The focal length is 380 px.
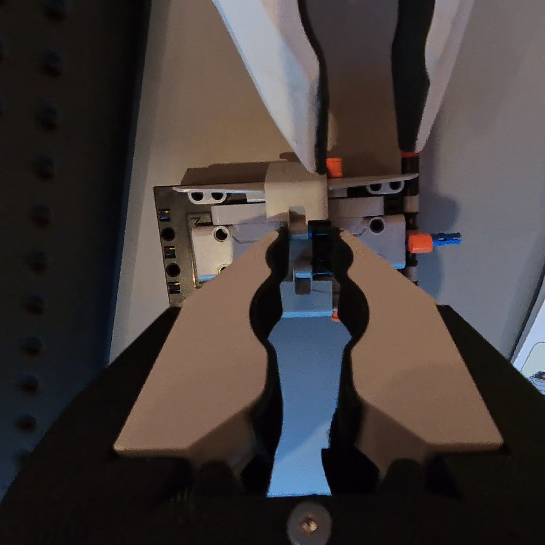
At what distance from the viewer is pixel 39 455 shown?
0.069 meters

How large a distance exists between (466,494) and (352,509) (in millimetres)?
18

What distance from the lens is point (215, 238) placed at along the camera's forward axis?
0.161m

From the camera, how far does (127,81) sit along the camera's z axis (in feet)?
0.576

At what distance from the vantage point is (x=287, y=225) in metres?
0.140

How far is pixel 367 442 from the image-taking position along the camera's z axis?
71 millimetres

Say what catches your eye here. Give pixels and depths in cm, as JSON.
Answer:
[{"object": "blue pin", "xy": [447, 238], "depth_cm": 15.2}, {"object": "assembly", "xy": [207, 248], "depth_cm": 16.3}]

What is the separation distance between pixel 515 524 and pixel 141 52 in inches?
8.36

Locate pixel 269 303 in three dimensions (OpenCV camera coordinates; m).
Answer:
(0.000, 0.008, 0.104)

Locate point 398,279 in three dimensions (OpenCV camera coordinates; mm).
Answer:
(36, 2, 101)

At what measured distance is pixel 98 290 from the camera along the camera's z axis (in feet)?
0.652

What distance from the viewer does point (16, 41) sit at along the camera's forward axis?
0.546 feet

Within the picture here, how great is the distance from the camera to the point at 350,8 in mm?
166
